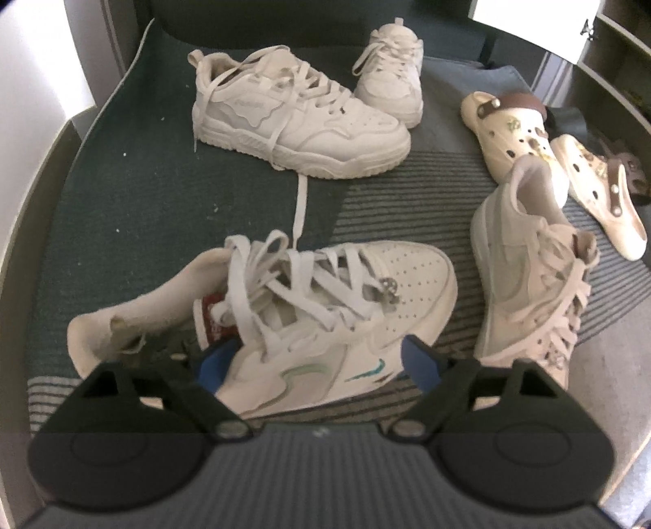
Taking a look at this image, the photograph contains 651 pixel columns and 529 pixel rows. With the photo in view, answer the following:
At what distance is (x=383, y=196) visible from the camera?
1.071 feet

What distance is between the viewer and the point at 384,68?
35.5 cm

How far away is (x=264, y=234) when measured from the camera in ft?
0.951

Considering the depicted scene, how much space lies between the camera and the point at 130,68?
1.071 feet

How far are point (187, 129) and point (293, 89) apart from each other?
0.191 metres

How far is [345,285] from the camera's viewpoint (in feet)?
0.577

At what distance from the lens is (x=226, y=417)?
6.2cm

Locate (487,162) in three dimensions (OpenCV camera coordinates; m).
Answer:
(0.229, -0.149, 0.363)

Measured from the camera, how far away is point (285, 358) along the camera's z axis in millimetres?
136

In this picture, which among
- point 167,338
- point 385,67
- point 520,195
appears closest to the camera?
point 167,338

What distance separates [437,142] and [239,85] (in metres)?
0.283

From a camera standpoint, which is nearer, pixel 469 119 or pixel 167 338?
pixel 167 338

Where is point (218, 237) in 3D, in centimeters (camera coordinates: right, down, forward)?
(-10.6, -3.1, 28.5)

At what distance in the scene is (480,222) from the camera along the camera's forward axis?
0.277 m

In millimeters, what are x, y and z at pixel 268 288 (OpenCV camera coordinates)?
(-28, 10, 150)

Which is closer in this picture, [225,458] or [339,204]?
[225,458]

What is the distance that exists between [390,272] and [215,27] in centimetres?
64.4

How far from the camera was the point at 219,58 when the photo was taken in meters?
0.294

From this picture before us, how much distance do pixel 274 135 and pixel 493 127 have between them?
0.305 m

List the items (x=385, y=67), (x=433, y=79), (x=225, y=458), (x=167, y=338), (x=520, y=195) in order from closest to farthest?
(x=225, y=458) < (x=167, y=338) < (x=520, y=195) < (x=385, y=67) < (x=433, y=79)

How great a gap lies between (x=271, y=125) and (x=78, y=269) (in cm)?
27.0

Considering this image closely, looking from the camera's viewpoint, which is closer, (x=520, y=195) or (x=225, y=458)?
(x=225, y=458)

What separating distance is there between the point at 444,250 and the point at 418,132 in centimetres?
20.8
